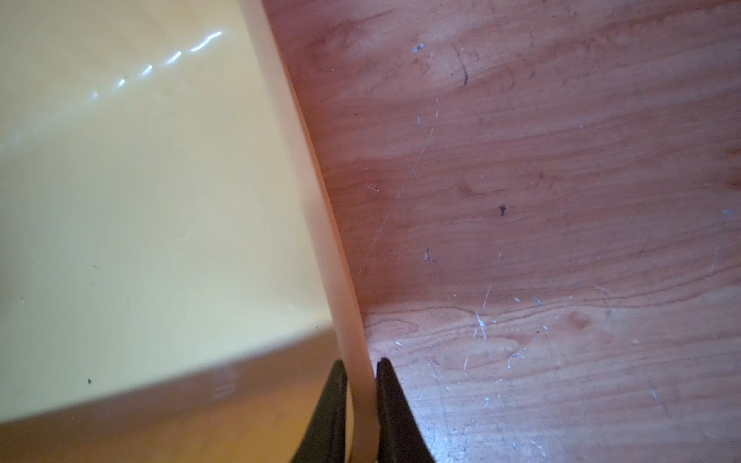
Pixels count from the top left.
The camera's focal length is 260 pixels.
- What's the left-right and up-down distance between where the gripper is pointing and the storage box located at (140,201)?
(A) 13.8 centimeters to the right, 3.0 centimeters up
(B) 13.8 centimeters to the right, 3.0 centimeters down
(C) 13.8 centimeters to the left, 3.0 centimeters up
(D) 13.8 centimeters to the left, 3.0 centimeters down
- (C) 13.8 centimeters to the left, 3.0 centimeters up
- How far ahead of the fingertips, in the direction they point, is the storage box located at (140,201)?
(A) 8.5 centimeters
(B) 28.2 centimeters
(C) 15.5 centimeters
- (A) 8.5 centimeters
